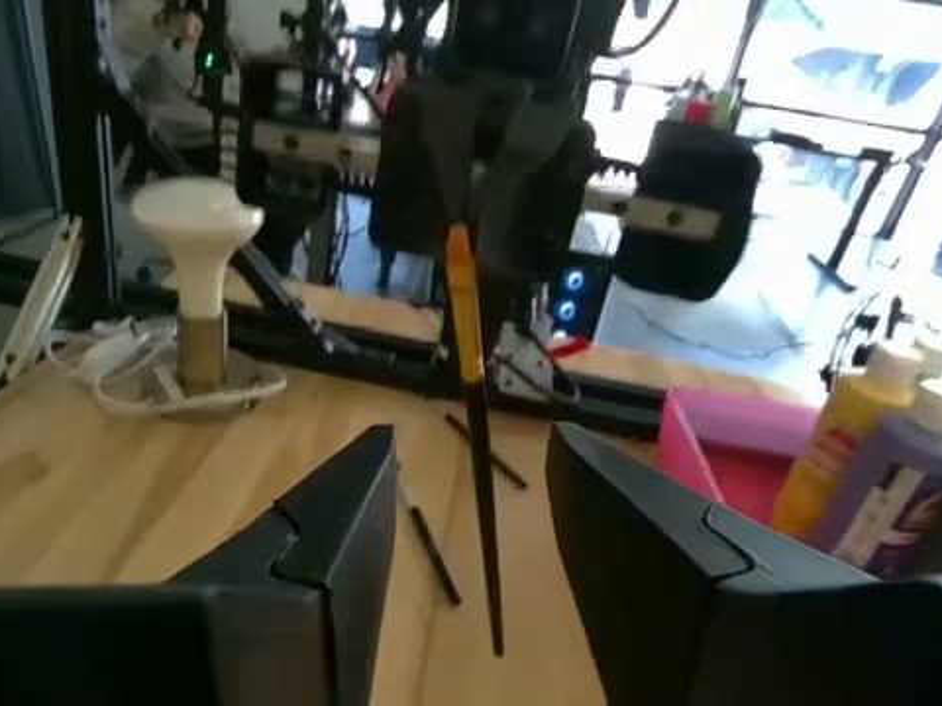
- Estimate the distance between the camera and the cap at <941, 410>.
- It's roughly 36.8 centimetres from the lens.
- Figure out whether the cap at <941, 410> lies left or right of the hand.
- I'm going with right.
